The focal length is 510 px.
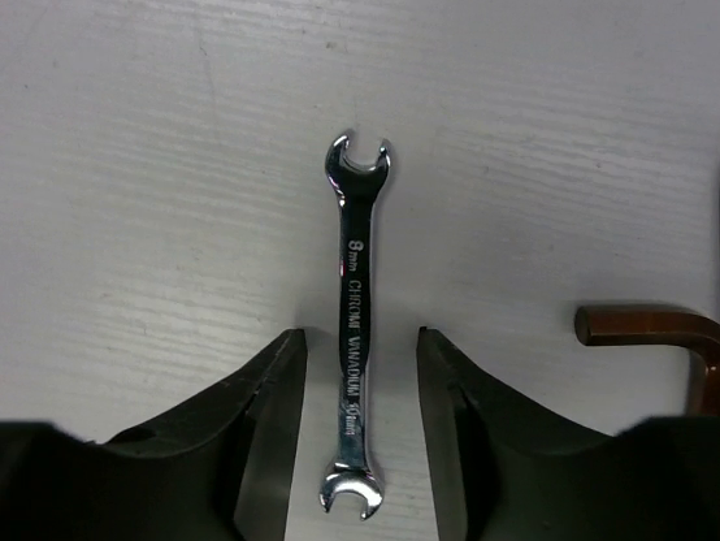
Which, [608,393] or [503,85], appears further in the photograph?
[608,393]

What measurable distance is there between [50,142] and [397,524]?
0.16 metres

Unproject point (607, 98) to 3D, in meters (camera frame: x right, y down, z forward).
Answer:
(0.063, -0.044, 0.129)

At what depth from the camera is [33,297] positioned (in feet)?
0.48

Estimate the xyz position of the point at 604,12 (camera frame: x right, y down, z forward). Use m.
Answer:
(0.059, -0.063, 0.123)

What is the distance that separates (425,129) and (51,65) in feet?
0.32

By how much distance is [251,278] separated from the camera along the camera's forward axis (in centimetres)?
14.5

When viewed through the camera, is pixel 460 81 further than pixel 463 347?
No

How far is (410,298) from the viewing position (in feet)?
0.48

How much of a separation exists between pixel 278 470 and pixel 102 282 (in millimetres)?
81

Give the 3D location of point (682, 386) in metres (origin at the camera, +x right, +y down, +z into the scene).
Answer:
(0.098, 0.035, 0.153)

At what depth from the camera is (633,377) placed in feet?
0.50

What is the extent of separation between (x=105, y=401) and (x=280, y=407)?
0.08 metres

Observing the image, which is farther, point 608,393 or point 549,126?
point 608,393

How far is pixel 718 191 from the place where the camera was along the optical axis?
0.445 feet

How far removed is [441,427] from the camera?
9.9 centimetres

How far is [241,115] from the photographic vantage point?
13.1 centimetres

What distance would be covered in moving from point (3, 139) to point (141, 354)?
0.07 meters

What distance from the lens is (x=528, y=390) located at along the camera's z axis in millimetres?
154

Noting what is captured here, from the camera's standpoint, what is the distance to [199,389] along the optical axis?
0.511 ft

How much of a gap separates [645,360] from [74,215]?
0.554ft
